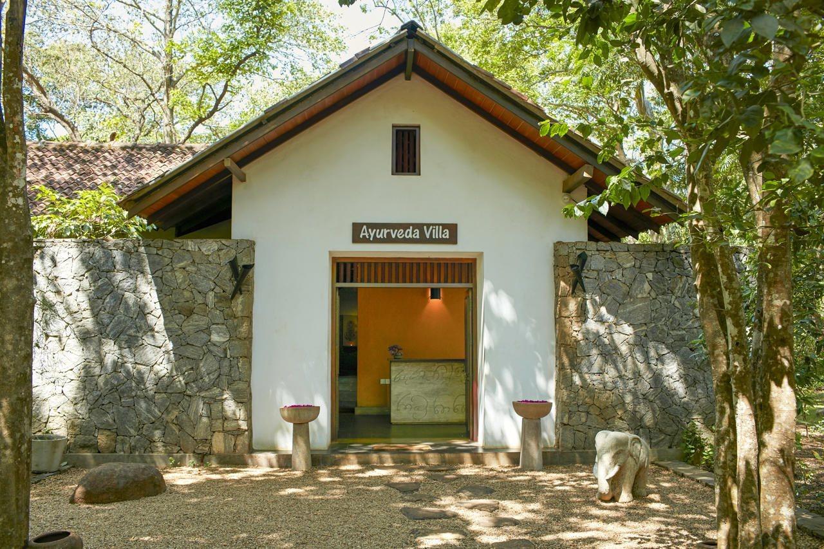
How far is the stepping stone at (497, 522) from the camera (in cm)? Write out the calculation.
Opposite edges: (475, 522), (518, 521)
Physical span ≈ 38.7 cm
Span in pixels = sqrt((518 - 475)^2 + (522 - 521)^2) = 43 px
Focal length ≈ 690 px
Depth = focal length * physical span / span in pixels = 690 * 38.7 / 43 = 621.0 cm
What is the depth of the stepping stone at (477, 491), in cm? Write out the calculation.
Opposite edges: (457, 490), (493, 491)
Physical span ≈ 37.8 cm
Span in pixels = sqrt((493 - 457)^2 + (491 - 490)^2) = 36 px
Depth = focal length * physical span / span in pixels = 690 * 37.8 / 36 = 724.5 cm
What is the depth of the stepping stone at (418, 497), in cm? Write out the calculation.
Opposite edges: (403, 496), (434, 496)
Physical span ≈ 31.5 cm
Span in pixels = 434 - 403 = 31 px
Depth = focal length * physical span / span in pixels = 690 * 31.5 / 31 = 701.1 cm
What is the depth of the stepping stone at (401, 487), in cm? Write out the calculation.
Opposite edges: (386, 485), (420, 485)
Physical span ≈ 36.1 cm
Span in pixels = 420 - 386 = 34 px
Depth = focal length * physical span / span in pixels = 690 * 36.1 / 34 = 732.6 cm
